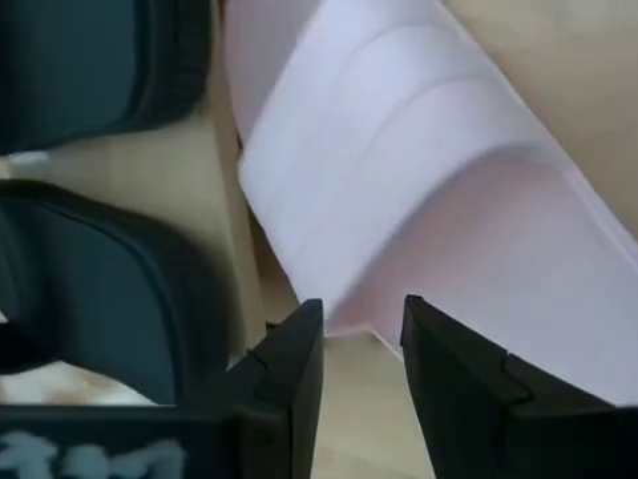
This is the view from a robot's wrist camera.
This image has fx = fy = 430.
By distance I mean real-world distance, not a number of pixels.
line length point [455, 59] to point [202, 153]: 10.0 centimeters
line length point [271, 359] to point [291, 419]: 1.4 centimeters
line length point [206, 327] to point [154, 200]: 6.1 centimeters
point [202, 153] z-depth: 16.9 centimeters
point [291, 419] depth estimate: 5.7 centimeters
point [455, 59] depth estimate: 11.7 centimeters
